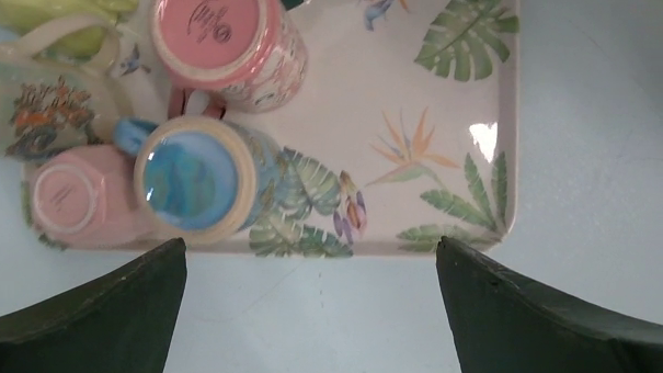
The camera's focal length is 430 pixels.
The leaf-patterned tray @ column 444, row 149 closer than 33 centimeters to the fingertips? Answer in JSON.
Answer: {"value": true}
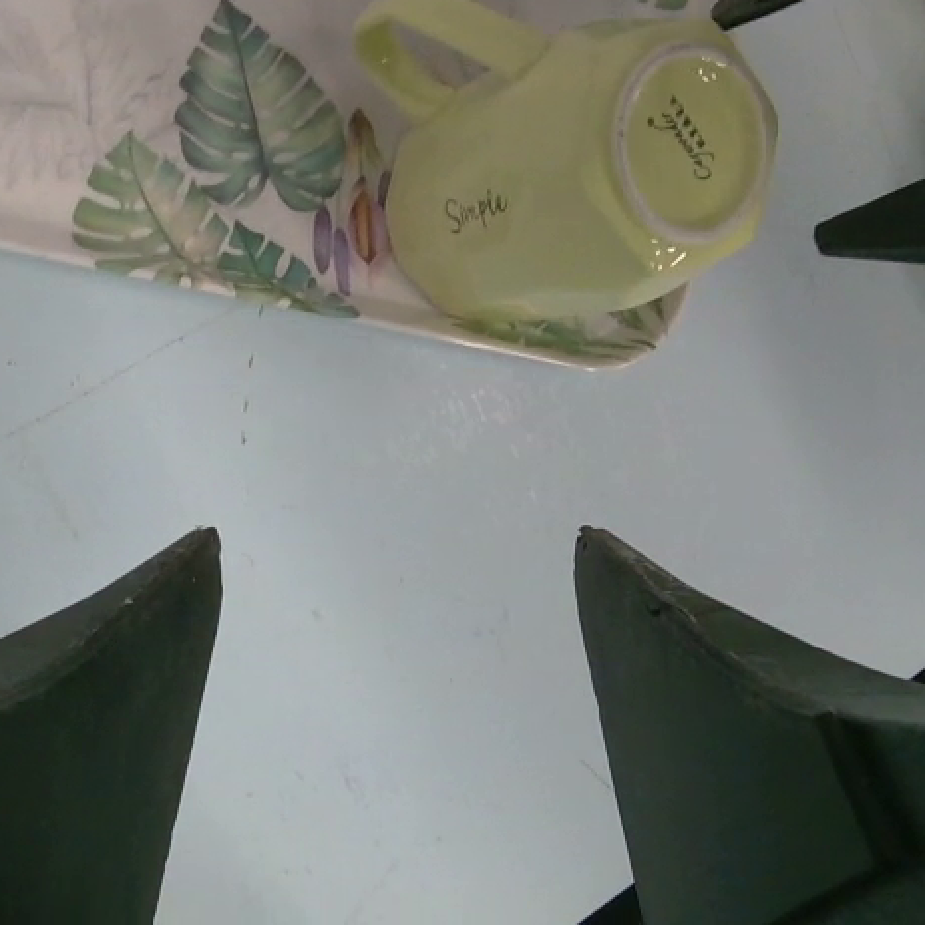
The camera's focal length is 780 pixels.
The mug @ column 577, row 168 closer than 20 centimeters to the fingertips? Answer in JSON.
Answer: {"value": true}
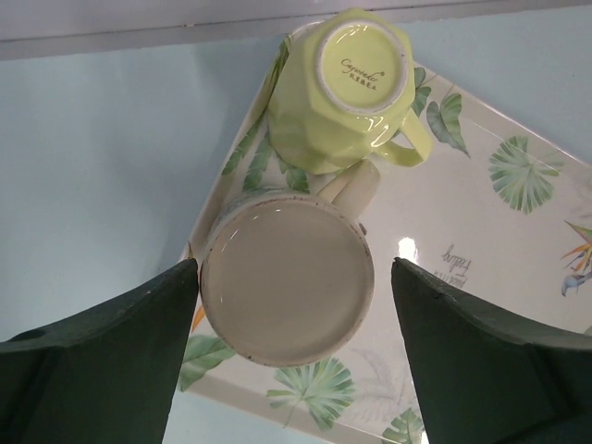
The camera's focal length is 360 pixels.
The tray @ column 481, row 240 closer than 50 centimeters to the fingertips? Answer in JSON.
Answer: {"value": true}
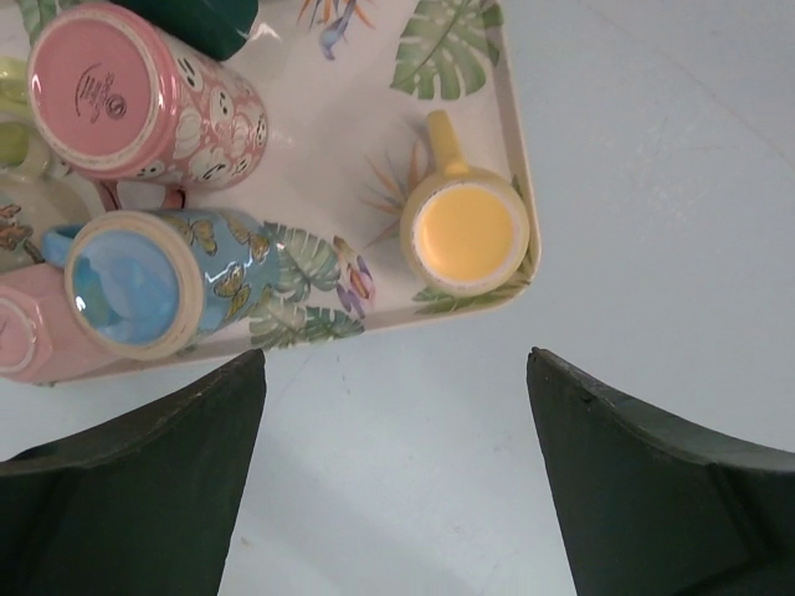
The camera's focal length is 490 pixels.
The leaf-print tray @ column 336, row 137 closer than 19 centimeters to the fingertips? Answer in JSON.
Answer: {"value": false}
